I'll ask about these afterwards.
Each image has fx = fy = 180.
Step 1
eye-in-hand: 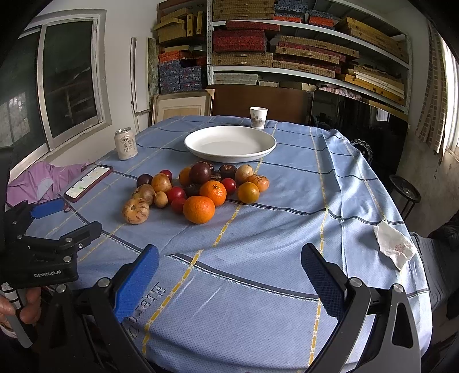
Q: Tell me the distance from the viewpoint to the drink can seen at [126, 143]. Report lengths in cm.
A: 43.4 cm
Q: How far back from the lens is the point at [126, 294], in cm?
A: 6.3 cm
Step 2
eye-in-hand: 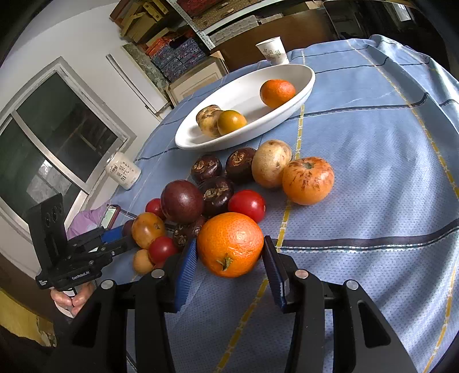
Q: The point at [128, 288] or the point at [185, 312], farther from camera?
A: The point at [185, 312]
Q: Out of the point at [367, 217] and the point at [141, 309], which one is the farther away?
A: The point at [367, 217]
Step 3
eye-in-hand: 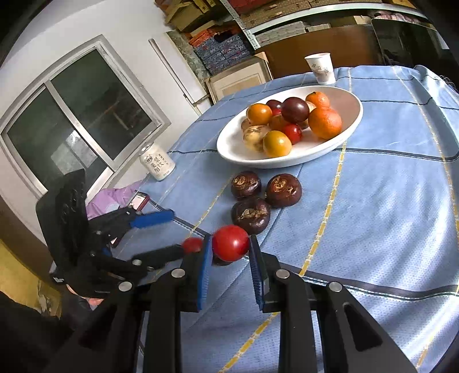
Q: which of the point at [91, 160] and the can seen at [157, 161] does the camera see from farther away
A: The point at [91, 160]
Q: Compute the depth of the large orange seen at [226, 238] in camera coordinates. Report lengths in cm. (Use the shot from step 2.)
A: 10.4 cm
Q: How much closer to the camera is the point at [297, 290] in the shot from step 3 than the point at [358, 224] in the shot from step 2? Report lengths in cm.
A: 3.2 cm
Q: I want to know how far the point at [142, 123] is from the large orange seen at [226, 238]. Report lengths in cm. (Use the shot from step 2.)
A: 157.9 cm
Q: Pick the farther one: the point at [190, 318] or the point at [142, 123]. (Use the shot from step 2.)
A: The point at [142, 123]
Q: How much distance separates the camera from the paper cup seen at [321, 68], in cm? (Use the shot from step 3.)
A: 31.9 cm
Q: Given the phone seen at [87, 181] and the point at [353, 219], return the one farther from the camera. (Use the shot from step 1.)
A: The phone seen at [87, 181]
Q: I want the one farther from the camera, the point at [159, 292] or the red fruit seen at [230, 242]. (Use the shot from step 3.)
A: The red fruit seen at [230, 242]
